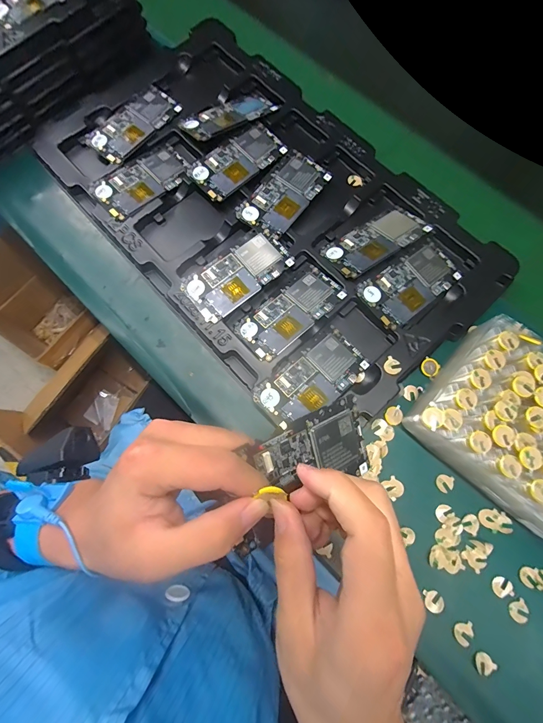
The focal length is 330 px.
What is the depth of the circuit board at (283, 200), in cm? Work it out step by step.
Endpoints: (311, 160), (253, 227)
True size ≈ 11.1 cm
Apparent size = √((311 - 253)² + (227 - 160)²) = 89 px
Depth = focal length · true size / apparent size = 330 · 11.1 / 89 = 41.2 cm
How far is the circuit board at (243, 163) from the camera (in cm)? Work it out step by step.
Endpoints: (200, 188), (272, 133)
True size ≈ 11.8 cm
Apparent size = √((272 - 200)² + (188 - 133)²) = 91 px
Depth = focal length · true size / apparent size = 330 · 11.8 / 91 = 42.8 cm
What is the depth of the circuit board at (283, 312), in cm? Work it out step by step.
Endpoints: (249, 347), (328, 276)
True size ≈ 12.2 cm
Apparent size = √((328 - 249)² + (347 - 276)²) = 106 px
Depth = focal length · true size / apparent size = 330 · 12.2 / 106 = 38.0 cm
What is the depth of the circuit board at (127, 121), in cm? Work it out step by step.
Endpoints: (98, 155), (168, 95)
True size ≈ 12.4 cm
Apparent size = √((168 - 98)² + (155 - 95)²) = 92 px
Depth = focal length · true size / apparent size = 330 · 12.4 / 92 = 44.5 cm
